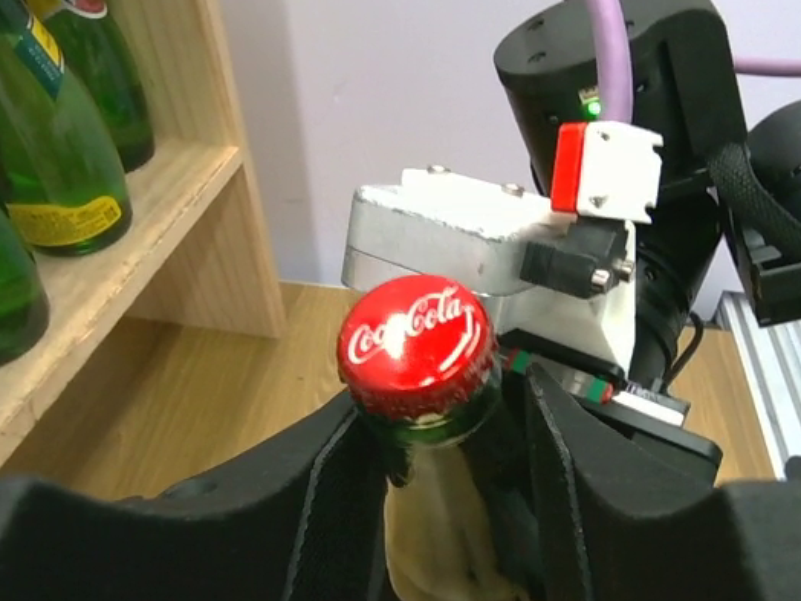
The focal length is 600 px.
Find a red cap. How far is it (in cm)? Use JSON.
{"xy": [418, 338], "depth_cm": 9.9}
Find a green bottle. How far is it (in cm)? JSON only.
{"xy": [64, 193], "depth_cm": 31.7}
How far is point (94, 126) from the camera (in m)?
0.32
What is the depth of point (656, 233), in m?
0.22
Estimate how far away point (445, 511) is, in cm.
11.2
